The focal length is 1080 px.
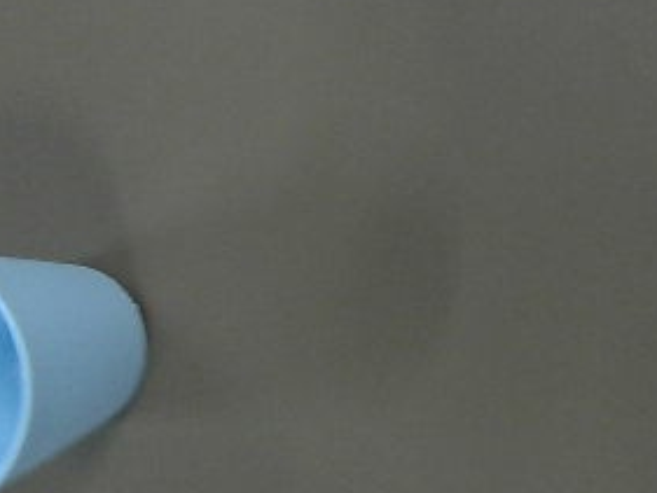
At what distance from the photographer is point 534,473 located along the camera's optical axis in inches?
13.82

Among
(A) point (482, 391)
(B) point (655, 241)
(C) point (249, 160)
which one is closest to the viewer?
(B) point (655, 241)

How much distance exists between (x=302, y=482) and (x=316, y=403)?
0.027m

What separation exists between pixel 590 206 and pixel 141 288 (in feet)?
0.533

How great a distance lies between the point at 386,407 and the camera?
1.207 ft

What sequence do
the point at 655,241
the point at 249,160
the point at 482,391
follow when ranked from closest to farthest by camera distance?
the point at 655,241 → the point at 482,391 → the point at 249,160

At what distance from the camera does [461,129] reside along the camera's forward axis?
0.355 metres

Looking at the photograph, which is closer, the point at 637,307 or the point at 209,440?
the point at 637,307

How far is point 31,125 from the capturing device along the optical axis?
412 mm

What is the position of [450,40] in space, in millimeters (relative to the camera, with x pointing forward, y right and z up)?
(355, 40, 69)

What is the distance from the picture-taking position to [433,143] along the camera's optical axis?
35.8 centimetres

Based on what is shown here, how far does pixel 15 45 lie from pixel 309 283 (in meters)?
0.145

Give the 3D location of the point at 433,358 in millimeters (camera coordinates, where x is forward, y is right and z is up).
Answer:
(361, 35, -37)

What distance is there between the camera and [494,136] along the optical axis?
351 mm

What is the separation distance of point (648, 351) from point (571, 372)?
0.026 meters

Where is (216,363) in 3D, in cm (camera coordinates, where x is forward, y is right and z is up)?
(38.9, -3.8, -4.0)

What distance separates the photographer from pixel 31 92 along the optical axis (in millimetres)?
412

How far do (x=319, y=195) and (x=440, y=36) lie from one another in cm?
6.8

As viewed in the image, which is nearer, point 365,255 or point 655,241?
point 655,241

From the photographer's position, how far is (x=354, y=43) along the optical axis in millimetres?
367

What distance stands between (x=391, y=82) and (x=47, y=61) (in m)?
0.132

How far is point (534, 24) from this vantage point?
345mm
